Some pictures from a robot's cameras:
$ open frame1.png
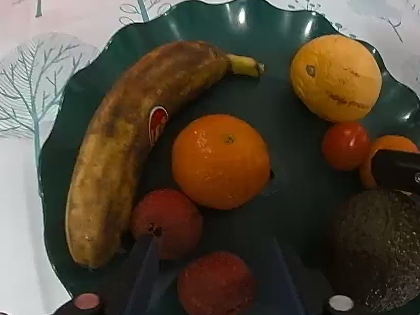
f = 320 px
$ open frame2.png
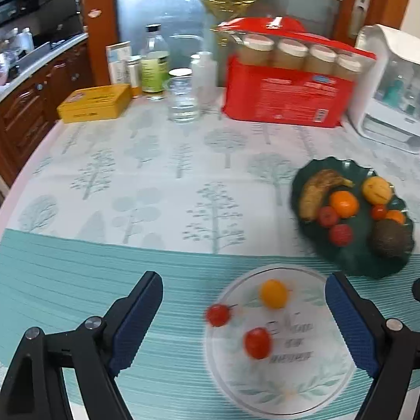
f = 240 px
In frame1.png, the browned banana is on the left.
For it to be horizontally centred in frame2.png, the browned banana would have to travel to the left.
